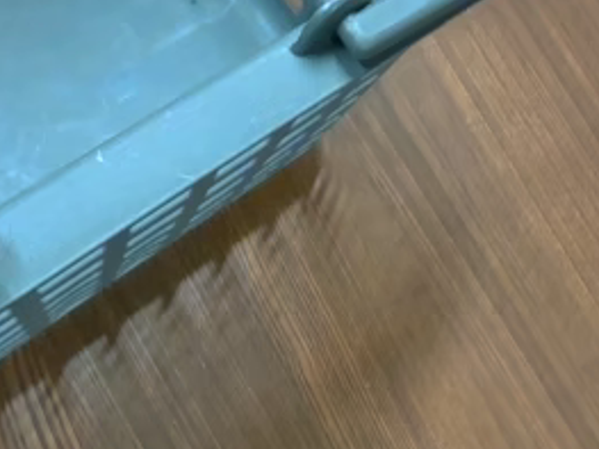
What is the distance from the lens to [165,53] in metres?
0.430

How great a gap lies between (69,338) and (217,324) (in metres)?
0.081

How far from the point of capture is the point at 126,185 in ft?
0.489

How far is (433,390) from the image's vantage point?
43.8 centimetres

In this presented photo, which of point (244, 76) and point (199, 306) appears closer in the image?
point (244, 76)

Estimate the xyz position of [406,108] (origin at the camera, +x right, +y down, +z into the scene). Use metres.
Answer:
(0.071, -0.076, 0.494)

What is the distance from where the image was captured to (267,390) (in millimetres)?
415

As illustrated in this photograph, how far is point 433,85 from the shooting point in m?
0.506

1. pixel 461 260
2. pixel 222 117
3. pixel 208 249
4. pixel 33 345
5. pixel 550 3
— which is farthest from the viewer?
pixel 550 3

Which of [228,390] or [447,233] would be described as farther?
[447,233]

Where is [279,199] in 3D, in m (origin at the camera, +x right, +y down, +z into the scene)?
(-0.012, -0.014, 0.453)

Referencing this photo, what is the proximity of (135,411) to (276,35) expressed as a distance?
23.1cm

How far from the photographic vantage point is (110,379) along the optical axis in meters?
0.398

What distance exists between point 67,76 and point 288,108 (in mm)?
282

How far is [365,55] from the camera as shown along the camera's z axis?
0.163 metres

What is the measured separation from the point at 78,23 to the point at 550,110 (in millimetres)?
316

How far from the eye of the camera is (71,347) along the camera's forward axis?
398mm

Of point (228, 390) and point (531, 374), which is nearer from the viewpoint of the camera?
point (228, 390)

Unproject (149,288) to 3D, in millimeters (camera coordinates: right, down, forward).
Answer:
(-84, 36, 418)

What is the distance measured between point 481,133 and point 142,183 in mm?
389

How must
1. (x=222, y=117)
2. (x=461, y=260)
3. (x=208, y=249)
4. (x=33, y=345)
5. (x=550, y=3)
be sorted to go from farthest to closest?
(x=550, y=3)
(x=461, y=260)
(x=208, y=249)
(x=33, y=345)
(x=222, y=117)

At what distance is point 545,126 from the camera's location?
0.517 metres

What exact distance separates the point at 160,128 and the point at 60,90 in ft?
0.908
